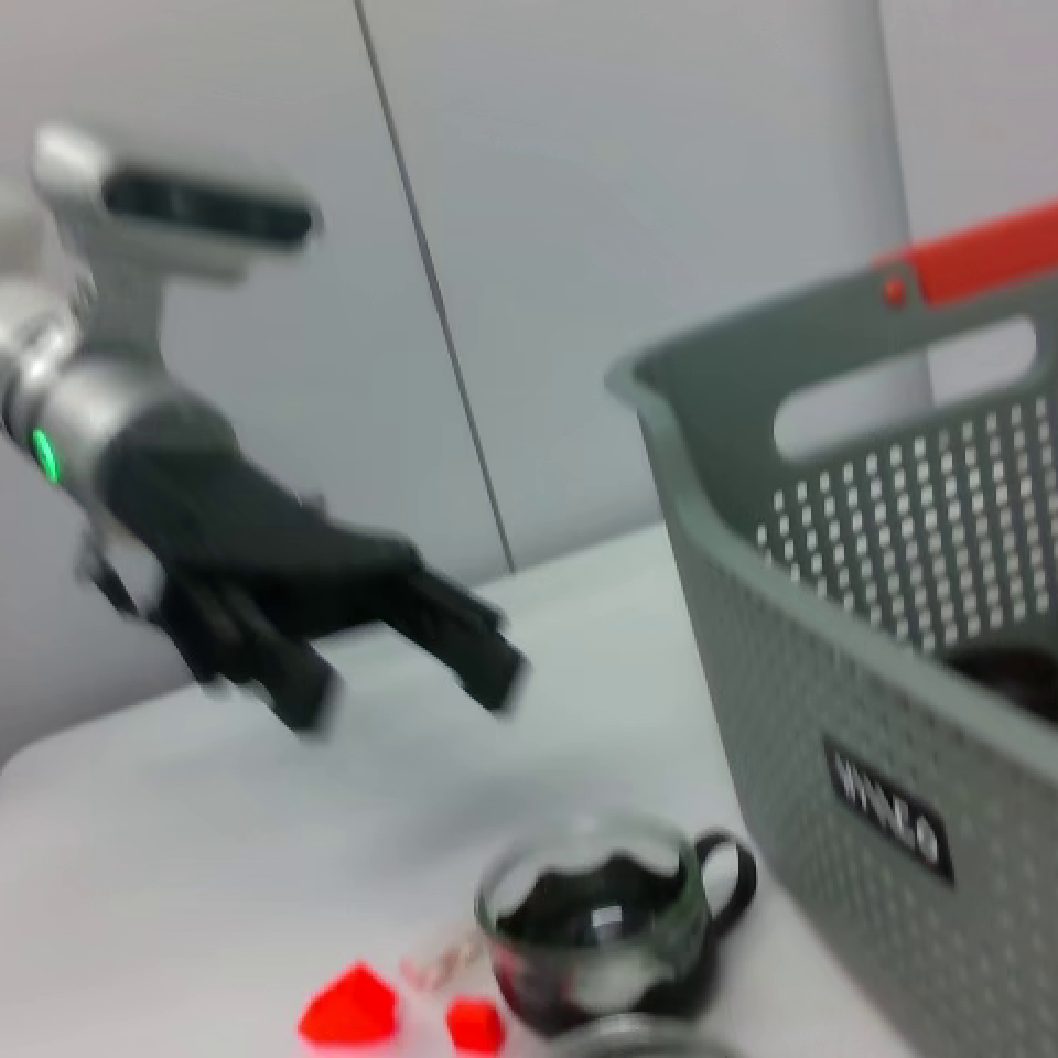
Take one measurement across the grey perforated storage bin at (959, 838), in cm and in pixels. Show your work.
True size: about 25.6 cm
Edge pixels: (879, 265), (879, 1001)
Apparent size = 1001 - 265 = 736 px
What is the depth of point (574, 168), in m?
0.737
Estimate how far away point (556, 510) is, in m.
0.812
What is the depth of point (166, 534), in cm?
46.1
